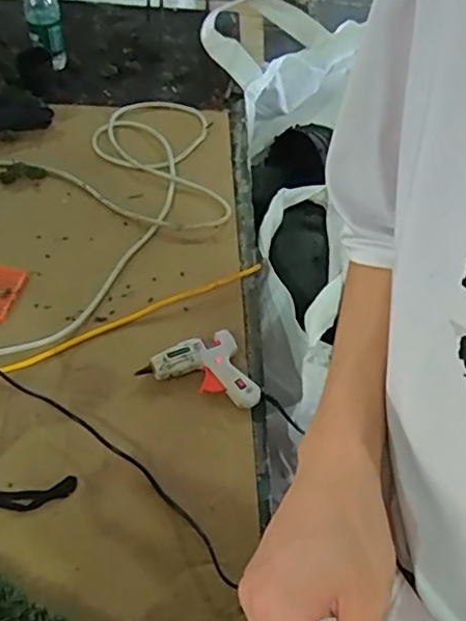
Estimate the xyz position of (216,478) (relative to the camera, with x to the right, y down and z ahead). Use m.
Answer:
(-0.019, 0.196, 0.716)

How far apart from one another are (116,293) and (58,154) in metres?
0.362

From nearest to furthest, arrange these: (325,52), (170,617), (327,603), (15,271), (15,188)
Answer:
(327,603), (170,617), (15,271), (15,188), (325,52)

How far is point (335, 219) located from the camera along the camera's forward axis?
1016mm

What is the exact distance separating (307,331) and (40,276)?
1.325 ft

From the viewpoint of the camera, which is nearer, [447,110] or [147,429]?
[447,110]

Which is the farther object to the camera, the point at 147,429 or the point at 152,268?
the point at 152,268

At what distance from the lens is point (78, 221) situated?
0.993m

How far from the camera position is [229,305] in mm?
898

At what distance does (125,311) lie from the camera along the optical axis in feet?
2.854

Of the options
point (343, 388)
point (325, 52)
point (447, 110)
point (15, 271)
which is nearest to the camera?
point (447, 110)

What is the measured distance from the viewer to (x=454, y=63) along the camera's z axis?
0.872 ft

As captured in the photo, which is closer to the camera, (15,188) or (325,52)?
(15,188)

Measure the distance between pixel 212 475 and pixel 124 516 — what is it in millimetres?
109

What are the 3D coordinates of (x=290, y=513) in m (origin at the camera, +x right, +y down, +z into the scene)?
(0.032, 0.114, 0.344)

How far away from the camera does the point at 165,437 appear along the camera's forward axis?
75.3 cm

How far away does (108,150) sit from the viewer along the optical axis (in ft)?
3.572

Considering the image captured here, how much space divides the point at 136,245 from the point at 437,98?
71.1cm

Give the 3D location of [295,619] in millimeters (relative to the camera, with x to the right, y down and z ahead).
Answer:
(31, 152, 301)

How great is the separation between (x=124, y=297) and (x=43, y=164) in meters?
0.349

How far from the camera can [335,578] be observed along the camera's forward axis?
12.21 inches

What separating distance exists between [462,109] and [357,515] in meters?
0.210

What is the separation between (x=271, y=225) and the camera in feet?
3.280
